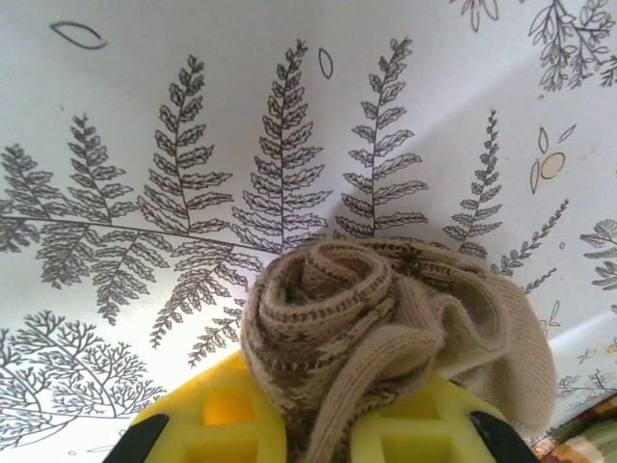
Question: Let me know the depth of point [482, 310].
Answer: The camera is 0.085 metres from point [482, 310].

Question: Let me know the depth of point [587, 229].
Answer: The camera is 0.116 metres from point [587, 229].

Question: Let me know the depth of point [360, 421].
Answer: The camera is 0.062 metres from point [360, 421].

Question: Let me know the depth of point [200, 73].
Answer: The camera is 0.063 metres from point [200, 73].

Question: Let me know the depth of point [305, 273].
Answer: The camera is 0.080 metres from point [305, 273].

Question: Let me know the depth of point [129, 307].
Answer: The camera is 0.086 metres from point [129, 307].

